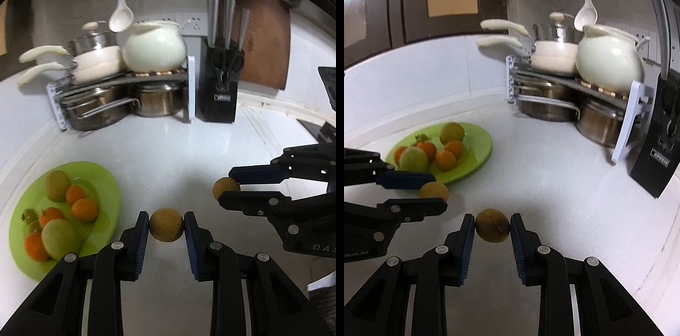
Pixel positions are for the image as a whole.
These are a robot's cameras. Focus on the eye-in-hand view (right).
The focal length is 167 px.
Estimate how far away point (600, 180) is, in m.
0.240
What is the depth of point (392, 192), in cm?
24.4
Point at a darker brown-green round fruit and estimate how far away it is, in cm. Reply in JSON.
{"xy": [493, 225], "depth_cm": 11.4}
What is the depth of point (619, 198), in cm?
20.6
